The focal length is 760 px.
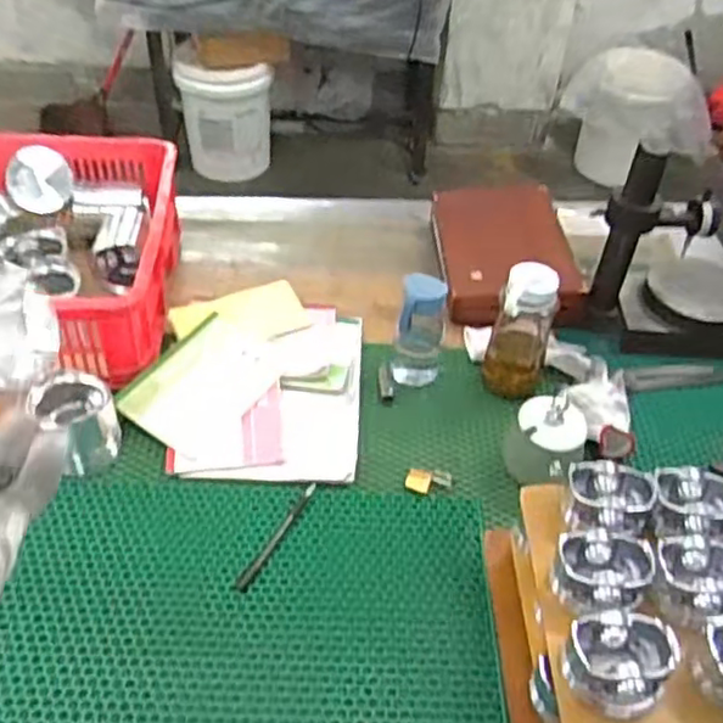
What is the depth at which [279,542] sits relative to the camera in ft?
2.745

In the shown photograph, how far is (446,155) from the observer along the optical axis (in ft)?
8.348

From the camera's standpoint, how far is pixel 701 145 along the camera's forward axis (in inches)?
86.22

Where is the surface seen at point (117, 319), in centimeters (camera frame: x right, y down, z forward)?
(-28.4, -4.9, 88.6)

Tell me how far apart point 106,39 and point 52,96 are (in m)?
0.300

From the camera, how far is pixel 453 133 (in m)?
2.510

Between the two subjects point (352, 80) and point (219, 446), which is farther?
point (352, 80)

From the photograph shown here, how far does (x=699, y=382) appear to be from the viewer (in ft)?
3.478

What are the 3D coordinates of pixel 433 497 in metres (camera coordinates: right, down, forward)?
(0.085, 0.159, 0.891)

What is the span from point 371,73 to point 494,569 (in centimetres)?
197.3

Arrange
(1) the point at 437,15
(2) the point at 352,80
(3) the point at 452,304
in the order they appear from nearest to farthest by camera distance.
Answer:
(3) the point at 452,304 < (1) the point at 437,15 < (2) the point at 352,80

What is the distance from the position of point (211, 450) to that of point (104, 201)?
459 mm

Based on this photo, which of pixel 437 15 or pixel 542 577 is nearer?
pixel 542 577

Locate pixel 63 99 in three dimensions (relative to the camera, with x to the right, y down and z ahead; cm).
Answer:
(-102.3, -90.1, 261.4)

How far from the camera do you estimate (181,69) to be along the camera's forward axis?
2220 mm

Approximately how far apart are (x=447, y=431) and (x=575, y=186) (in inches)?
76.96

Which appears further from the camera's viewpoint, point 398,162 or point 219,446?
point 398,162

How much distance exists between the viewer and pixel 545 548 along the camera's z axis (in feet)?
2.389

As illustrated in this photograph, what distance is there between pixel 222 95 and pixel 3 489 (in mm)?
2031

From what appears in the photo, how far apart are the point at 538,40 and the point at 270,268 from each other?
156.9 cm

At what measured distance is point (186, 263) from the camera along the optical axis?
1.200 m

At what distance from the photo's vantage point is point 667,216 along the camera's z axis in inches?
38.15

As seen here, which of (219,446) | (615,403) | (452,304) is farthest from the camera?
(452,304)
